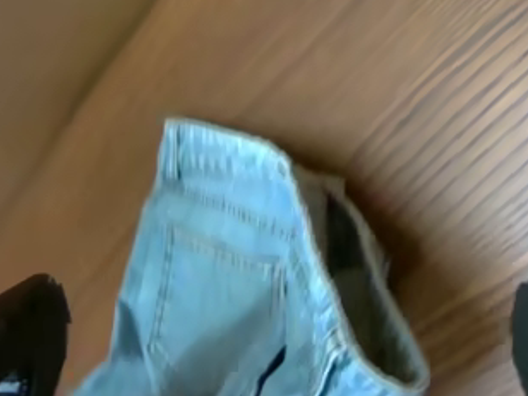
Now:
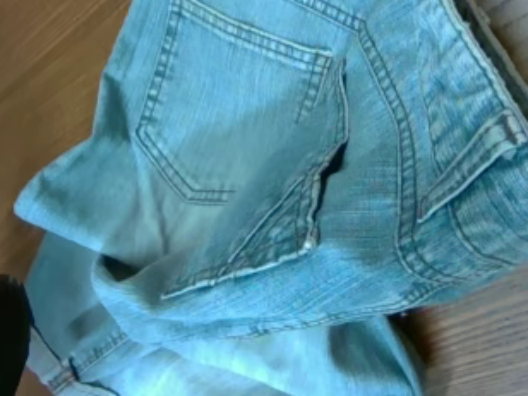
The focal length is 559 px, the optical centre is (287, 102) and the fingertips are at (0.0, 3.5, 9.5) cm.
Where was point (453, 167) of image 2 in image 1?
[320, 368]
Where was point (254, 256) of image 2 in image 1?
out of view
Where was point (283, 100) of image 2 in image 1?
[254, 306]
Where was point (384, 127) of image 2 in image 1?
[304, 332]
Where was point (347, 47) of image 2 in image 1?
[288, 261]
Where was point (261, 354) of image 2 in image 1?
out of view
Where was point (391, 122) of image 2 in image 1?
[307, 328]
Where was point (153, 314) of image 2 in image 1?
out of view
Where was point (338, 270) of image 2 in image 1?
out of view
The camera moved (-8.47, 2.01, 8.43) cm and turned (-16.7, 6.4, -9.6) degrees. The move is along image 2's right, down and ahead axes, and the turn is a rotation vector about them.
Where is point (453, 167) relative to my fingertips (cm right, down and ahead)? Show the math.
Match in image 1: (320, 368)
Lens distortion: small
Without the rotation = (320, 368) rotated by (16.7, -6.4, 9.6) degrees = (229, 186)
Disparity in x = 229 - 453 = -224 px
Pixels from centre = 229 - 287 = -58 px
Depth = (focal length · move right - pixels from centre · move ahead) / disparity = (559 · (-8.47) - (-58) · 8.43) / (-224) = (-4734.73 - (-488.94)) / (-224) = -4245.79 / (-224) = 19.0 cm
Right of the camera = (x - centre x) · depth / focal length = (453 - 287) · 19.0 / 559 = 5.6 cm
Down from the camera = (y - centre y) · depth / focal length = (167 - 102) · 19.0 / 559 = 2.2 cm
From the fingertips = (right, down, depth) - fingertips = (5.6, 2.2, 19.0) - (0.0, 3.5, 9.5) = (5.6, -1.3, 9.5) cm
Between the fingers? no
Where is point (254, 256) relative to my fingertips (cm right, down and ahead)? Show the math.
Match in image 1: out of view, so can't triangulate
Estimated depth ≈ 24.2 cm
Right of the camera = (x - centre x) · depth / focal length = (254 - 287) · 24.2 / 559 = -1.4 cm
Down from the camera = (y - centre y) · depth / focal length = (256 - 102) · 24.2 / 559 = 6.7 cm
From the fingertips = (right, down, depth) - fingertips = (-1.4, 6.7, 24.2) - (0.0, 3.5, 9.5) = (-1.4, 3.2, 14.7) cm
Between the fingers? no
